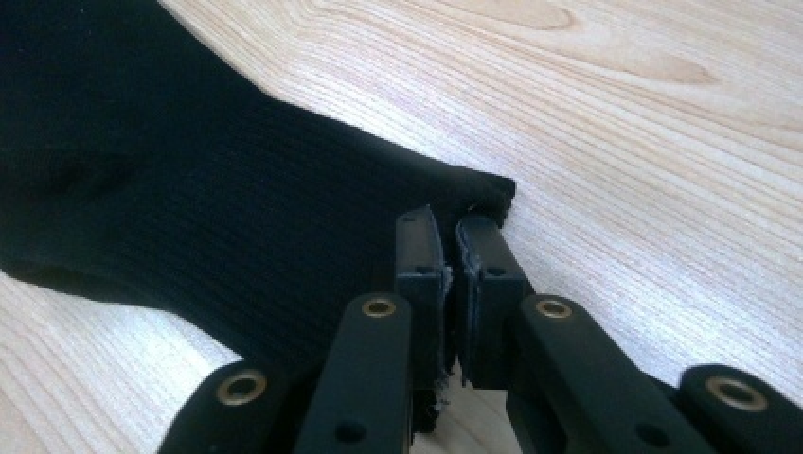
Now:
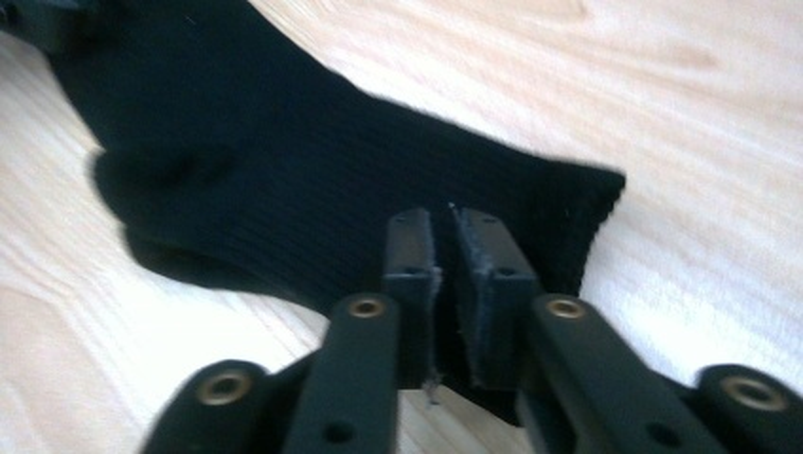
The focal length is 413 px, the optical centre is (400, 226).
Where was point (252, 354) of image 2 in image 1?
hidden
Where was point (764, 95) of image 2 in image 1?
[766, 116]
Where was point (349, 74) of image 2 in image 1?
[319, 95]
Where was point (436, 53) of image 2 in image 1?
[414, 71]
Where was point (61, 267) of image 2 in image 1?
out of view
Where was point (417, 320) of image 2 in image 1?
on the gripper
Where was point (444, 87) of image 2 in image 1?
[423, 110]
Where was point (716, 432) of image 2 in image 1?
on the gripper
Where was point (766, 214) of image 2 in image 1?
[774, 251]
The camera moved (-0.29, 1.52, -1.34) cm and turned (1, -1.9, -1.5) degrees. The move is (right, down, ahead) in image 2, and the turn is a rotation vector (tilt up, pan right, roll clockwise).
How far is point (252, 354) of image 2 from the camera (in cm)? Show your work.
In image 1: hidden, so can't triangulate
Depth by eye ≈ 12.5 cm
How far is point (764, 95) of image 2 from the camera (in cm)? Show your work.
In image 1: (766, 116)
Lens distortion: small
Corrected for the turn = (766, 116) rotated by (-1, 1.9, 1.5) degrees = (792, 130)
Parallax in y = 130 - 95 = 35 px
Pixels from centre = 130 - 226 = -96 px
Depth = (focal length · move down - pixels from centre · move ahead) / parallax = (413 · 1.52 - (-96) · (-1.34)) / 35 = (627.76 - 128.64) / 35 = 499.12 / 35 = 14.3 cm
